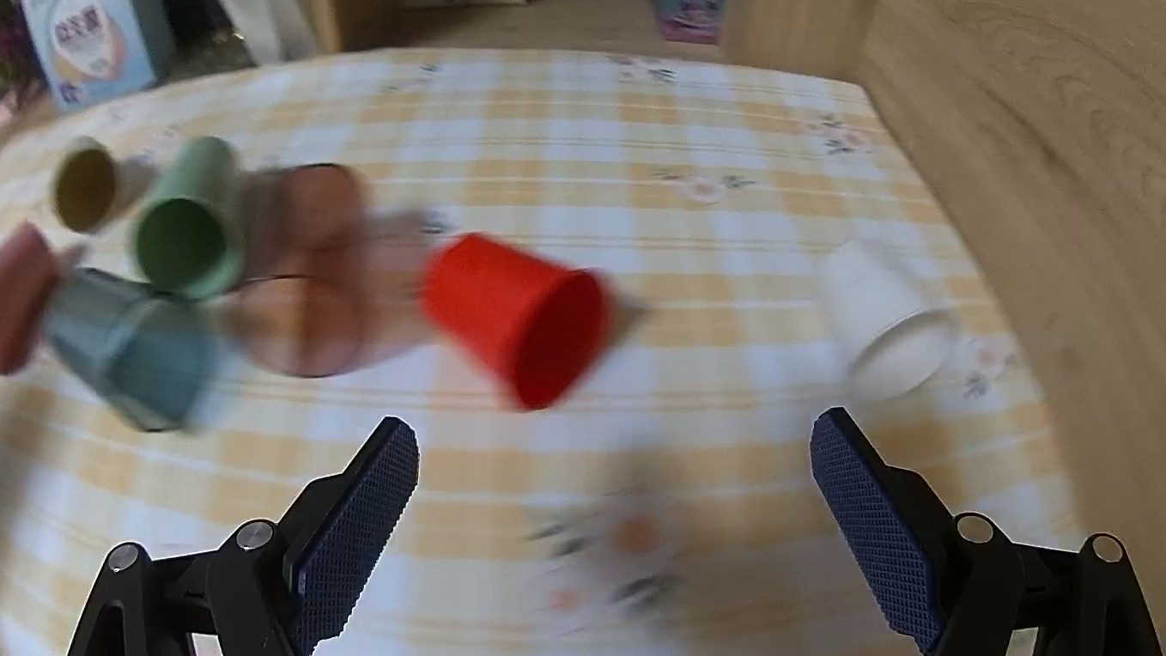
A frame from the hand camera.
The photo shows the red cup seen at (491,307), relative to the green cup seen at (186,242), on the right.
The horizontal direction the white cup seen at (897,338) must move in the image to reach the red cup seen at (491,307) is left.
